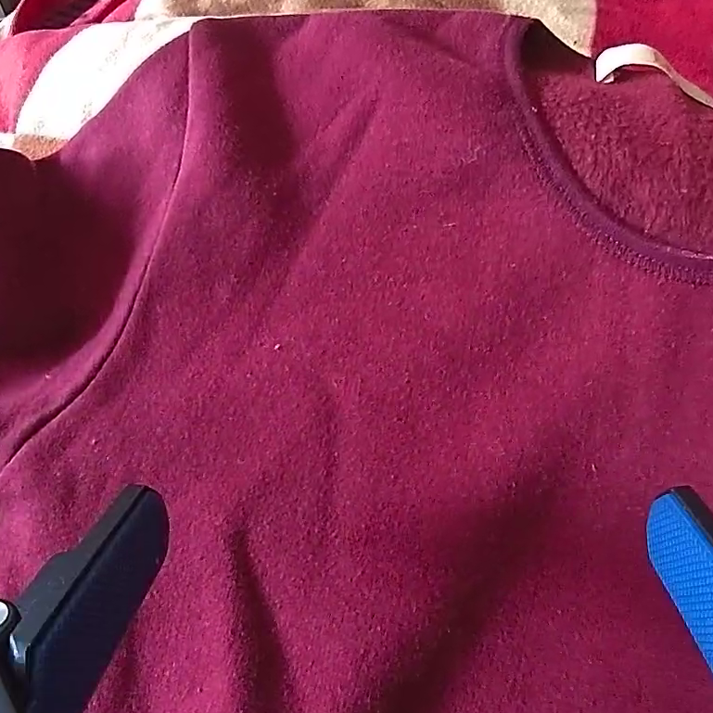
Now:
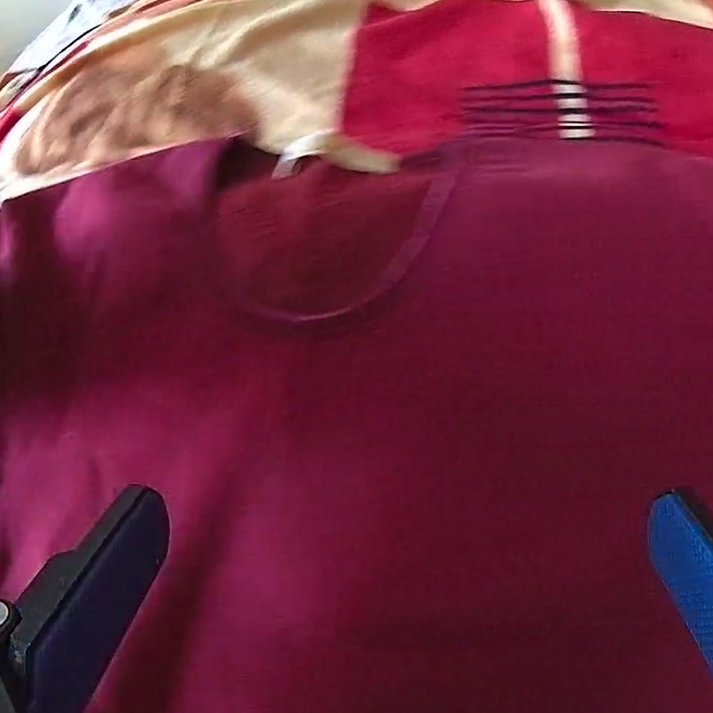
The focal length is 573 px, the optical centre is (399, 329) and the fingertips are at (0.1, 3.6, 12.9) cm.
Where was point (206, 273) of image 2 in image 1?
[532, 167]
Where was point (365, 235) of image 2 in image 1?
out of view
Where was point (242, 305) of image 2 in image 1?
[597, 219]
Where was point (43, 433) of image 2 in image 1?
[225, 329]
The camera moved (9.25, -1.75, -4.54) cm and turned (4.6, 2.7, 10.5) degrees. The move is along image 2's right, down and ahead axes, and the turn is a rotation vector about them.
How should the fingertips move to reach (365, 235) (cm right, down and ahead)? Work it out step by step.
Match in image 1: out of view, so can't triangulate
Estimated depth ≈ 18.6 cm
Right of the camera = (x − centre x) × depth ÷ focal length = (365 − 399) × 18.6 ÷ 573 = -1.1 cm
Down from the camera = (y − centre y) × depth ÷ focal length = (235 − 329) × 18.6 ÷ 573 = -3.1 cm
From the fingertips = (right, down, depth) − fingertips = (-1.1, -3.1, 18.6) − (0.1, 3.6, 12.9) = (-1.2, -6.7, 5.7) cm
Is that point where the fingertips would close? no
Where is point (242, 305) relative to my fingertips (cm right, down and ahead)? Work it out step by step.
Match in image 1: (597, 219)
Lens distortion: small
With the camera's turn undone = (597, 219) rotated by (-4.6, -2.7, -10.5) degrees = (546, 236)
Disparity in x = 546 − 242 = 304 px
Pixels from centre = 546 − 399 = 147 px
Depth = (focal length × move right − pixels from centre × move ahead) ÷ disparity = (573 × 9.25 − 147 × (-4.54)) ÷ 304 = (5300.25 − (-667.38)) ÷ 304 = 5967.63 ÷ 304 = 19.6 cm
Right of the camera = (x − centre x) × depth ÷ focal length = (242 − 399) × 19.6 ÷ 573 = -5.4 cm
Down from the camera = (y − centre y) × depth ÷ focal length = (305 − 329) × 19.6 ÷ 573 = -0.8 cm
From the fingertips = (right, down, depth) − fingertips = (-5.4, -0.8, 19.6) − (0.1, 3.6, 12.9) = (-5.5, -4.4, 6.7) cm
Is that point where the fingertips would close? no
